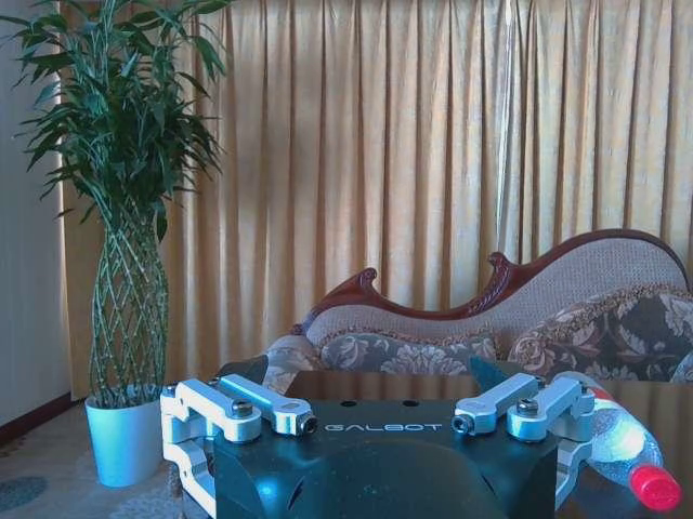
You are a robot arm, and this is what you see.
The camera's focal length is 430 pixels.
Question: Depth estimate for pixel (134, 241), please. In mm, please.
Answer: 1776

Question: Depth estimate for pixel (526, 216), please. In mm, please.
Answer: 2362

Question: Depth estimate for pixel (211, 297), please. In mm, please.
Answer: 2483

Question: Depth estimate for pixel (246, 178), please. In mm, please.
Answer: 2434

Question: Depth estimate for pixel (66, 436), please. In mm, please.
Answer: 2173

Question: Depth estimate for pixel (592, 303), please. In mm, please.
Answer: 1606

